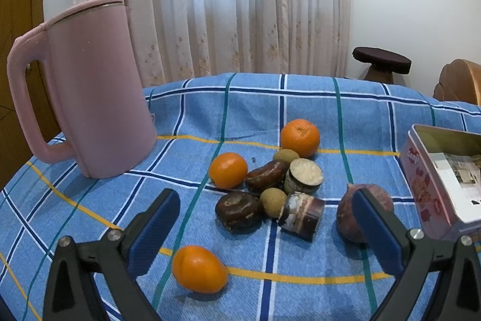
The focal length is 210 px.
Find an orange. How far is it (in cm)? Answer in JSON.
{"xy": [300, 137], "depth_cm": 22.7}
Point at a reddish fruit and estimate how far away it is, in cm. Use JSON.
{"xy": [347, 217], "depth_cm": 14.0}
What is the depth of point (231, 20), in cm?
98.6
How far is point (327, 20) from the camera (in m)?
1.696
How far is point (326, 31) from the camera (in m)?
1.756
